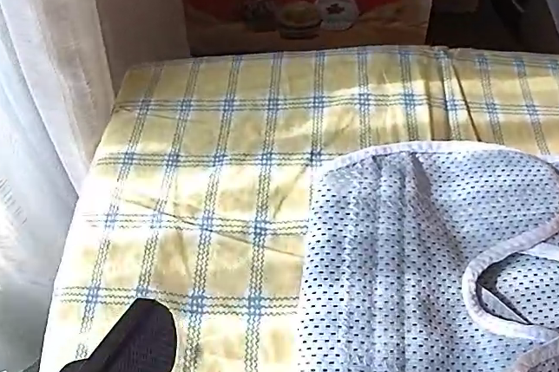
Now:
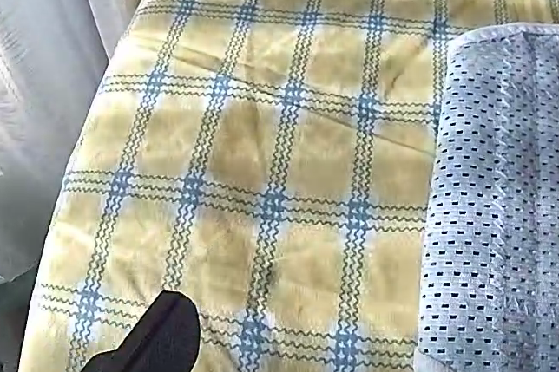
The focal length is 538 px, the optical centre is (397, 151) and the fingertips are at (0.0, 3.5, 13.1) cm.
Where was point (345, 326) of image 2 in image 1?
out of view
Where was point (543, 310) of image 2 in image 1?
[378, 362]
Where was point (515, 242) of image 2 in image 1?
[356, 316]
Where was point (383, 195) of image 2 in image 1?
[271, 290]
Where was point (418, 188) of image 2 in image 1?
[296, 283]
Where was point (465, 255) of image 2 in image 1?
[321, 328]
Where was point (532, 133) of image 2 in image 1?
[373, 235]
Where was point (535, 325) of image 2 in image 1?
out of view
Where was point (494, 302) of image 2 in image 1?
[341, 359]
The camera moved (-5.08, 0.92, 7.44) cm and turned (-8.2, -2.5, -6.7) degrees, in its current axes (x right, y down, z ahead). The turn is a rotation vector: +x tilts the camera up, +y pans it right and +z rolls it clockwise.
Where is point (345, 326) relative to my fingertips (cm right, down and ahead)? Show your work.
Same point in image 1: out of view, so can't triangulate
Estimated depth ≈ 16.0 cm
Right of the camera ≈ -1.6 cm
Down from the camera ≈ 5.4 cm
From the fingertips = (right, down, depth) - fingertips = (-1.6, 5.4, 16.0) - (0.0, 3.5, 13.1) = (-1.6, 1.9, 2.9) cm
Would the fingertips close on that exact spot? no
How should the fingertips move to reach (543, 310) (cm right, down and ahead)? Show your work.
Same point in image 1: (378, 362)
Lens distortion: too large to triangulate
Estimated depth ≈ 15.4 cm
Right of the camera ≈ 4.5 cm
Down from the camera ≈ 4.8 cm
From the fingertips = (right, down, depth) - fingertips = (4.5, 4.8, 15.4) - (0.0, 3.5, 13.1) = (4.5, 1.3, 2.3) cm
Would the fingertips close on that exact spot? no
